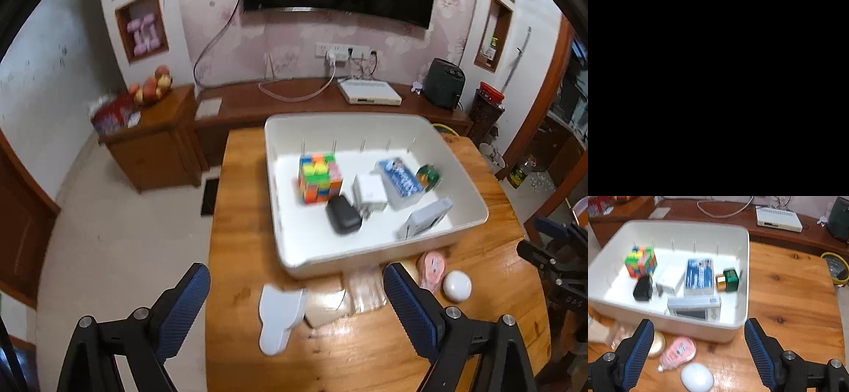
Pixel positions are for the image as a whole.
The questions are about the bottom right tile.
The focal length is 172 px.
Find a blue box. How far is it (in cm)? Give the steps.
Position in the image: (699, 276)
Edges: (685, 277), (713, 276)
Apparent size = sqrt((713 - 685)**2 + (277 - 276)**2) = 28 px
Real size ~ 5.7 cm
Depth = focal length * real size / apparent size = 172 * 5.7 / 28 = 35.0 cm
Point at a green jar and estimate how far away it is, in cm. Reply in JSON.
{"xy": [729, 280], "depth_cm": 32.3}
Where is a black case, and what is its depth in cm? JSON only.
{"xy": [643, 289], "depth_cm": 33.2}
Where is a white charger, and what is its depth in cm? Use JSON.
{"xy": [671, 283], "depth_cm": 33.8}
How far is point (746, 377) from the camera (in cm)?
23.6
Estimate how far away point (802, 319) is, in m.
0.29
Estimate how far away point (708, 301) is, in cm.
27.1
